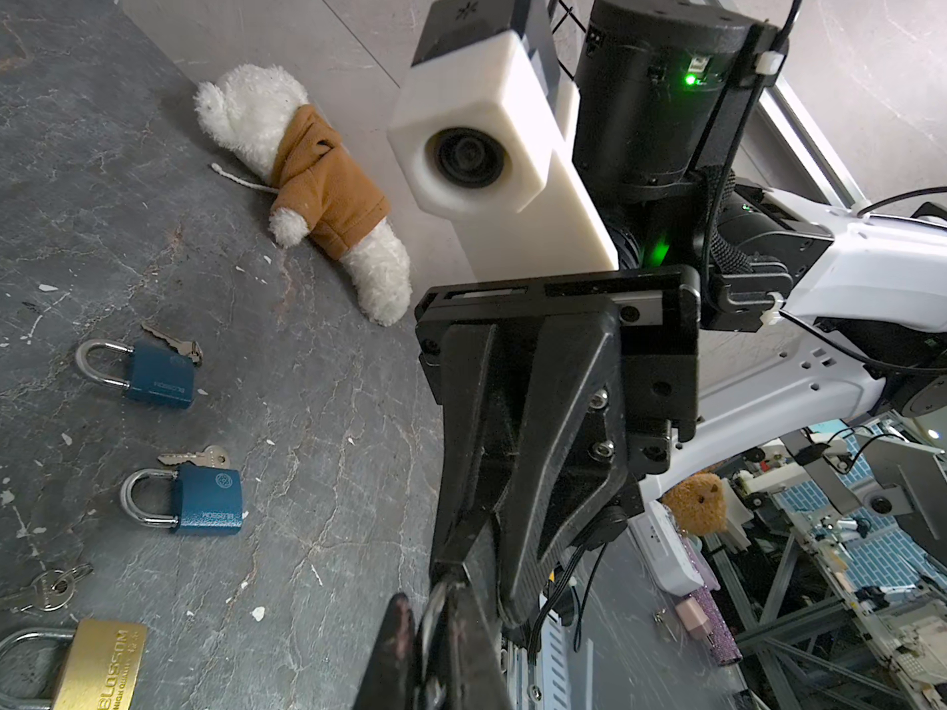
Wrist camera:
<question>Is a left pan the correct fix for the loose key seen at column 48, row 590 being off-centre?</question>
<answer>yes</answer>
<question>If you were moving the blue padlock seen at column 160, row 376 instead, would you move it left or right, as the camera sees it, to put it dead centre?</question>
<answer>right</answer>
<question>Reading this image like a line of English text, which would you reach first, the loose key seen at column 48, row 590 or the silver shackle seen at column 431, row 635?</question>
<answer>the loose key</answer>
<question>Suppose a lens blur is added that grows stronger with distance from the camera. Which of the silver shackle seen at column 431, row 635 or the loose key seen at column 48, row 590 would be less blurred?</question>
<answer>the silver shackle</answer>
<question>Cutting a taut straight cable from the camera to each object, which object, the loose key seen at column 48, row 590 or the silver shackle seen at column 431, row 635, gets the shorter cable?</question>
<answer>the silver shackle</answer>
<question>Which direction would be a mistaken instruction for sliding from the blue padlock seen at column 160, row 376 over to the silver shackle seen at column 431, row 635 in this image, left or right?</question>
<answer>left</answer>
